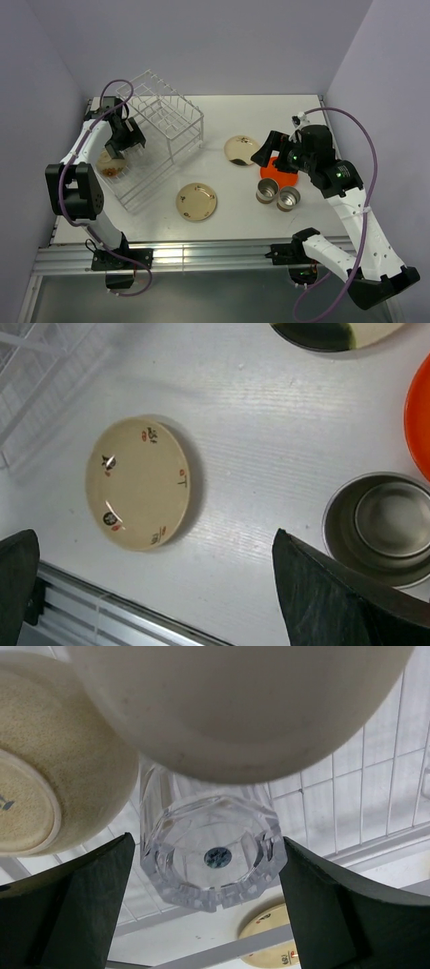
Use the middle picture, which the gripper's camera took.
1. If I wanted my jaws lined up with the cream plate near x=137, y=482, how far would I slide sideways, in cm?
left by 3
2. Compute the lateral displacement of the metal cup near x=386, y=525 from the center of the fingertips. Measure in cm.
right by 19
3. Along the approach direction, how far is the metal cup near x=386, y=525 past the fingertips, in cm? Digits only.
12
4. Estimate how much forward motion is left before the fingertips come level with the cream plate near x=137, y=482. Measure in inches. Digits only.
9
